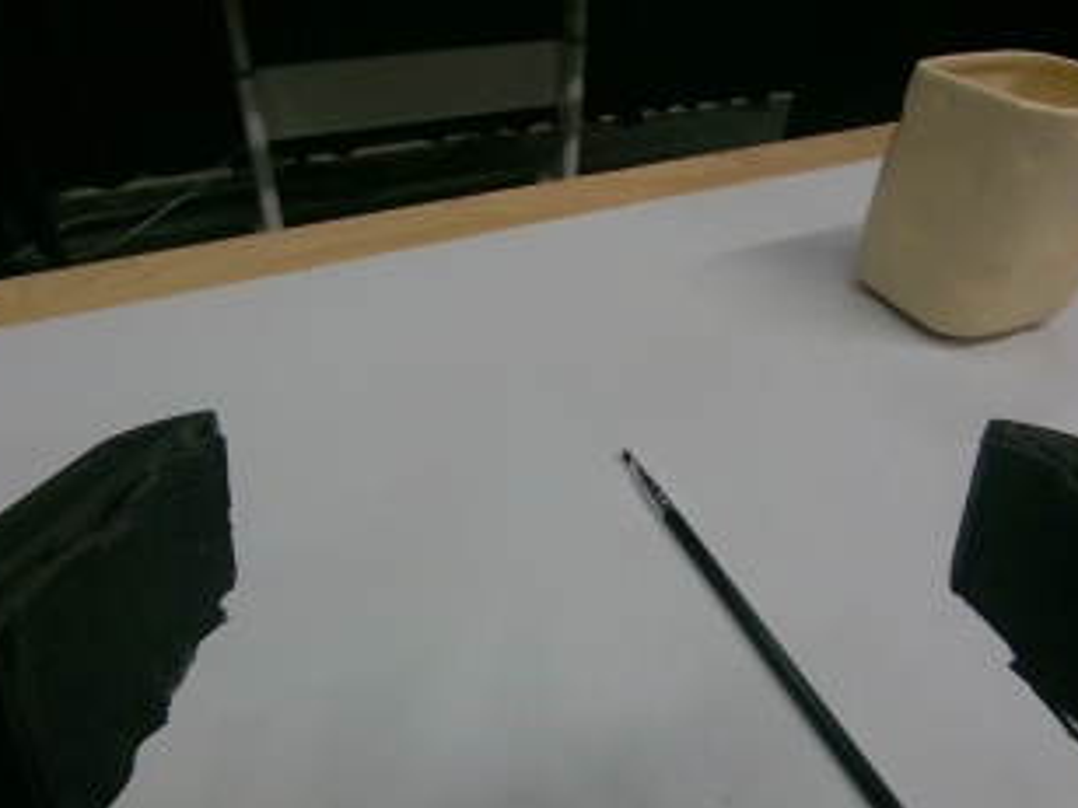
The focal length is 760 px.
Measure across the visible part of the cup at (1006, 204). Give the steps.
Actual size ≈ 13.9 cm
Endpoints: (962, 336), (1055, 58)
Apparent size = √((1055 - 962)² + (336 - 58)²) = 293 px
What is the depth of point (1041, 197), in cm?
31.0
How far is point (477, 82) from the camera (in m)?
1.731
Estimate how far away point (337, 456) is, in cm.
28.9
